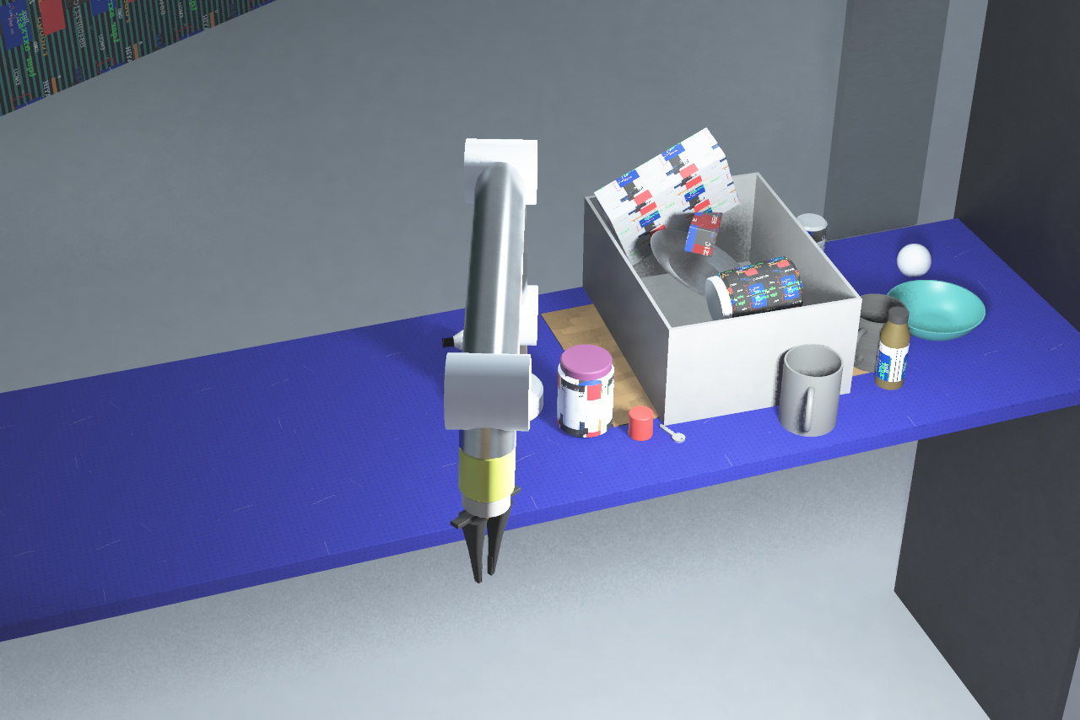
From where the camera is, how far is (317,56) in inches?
225.74

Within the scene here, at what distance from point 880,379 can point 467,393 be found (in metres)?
0.94

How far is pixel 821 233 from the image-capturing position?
2.83 metres

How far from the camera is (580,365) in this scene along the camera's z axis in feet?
8.31

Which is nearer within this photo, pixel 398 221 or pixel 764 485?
pixel 764 485

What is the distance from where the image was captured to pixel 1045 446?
2984 millimetres

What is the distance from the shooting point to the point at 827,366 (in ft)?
8.57

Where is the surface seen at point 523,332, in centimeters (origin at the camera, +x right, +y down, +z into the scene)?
(-2.4, -3.9, 252.7)

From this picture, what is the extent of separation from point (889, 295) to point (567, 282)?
6.030 feet

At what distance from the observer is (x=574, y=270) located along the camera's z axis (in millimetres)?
4663

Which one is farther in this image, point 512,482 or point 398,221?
point 398,221

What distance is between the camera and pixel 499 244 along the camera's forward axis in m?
2.18

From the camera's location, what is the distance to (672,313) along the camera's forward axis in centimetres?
286.1

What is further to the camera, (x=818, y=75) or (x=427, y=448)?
(x=818, y=75)

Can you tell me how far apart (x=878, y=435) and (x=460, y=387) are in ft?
2.85

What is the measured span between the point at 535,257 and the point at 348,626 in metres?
1.47

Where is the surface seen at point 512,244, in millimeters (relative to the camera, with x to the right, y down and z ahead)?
(-34, -143, 2188)
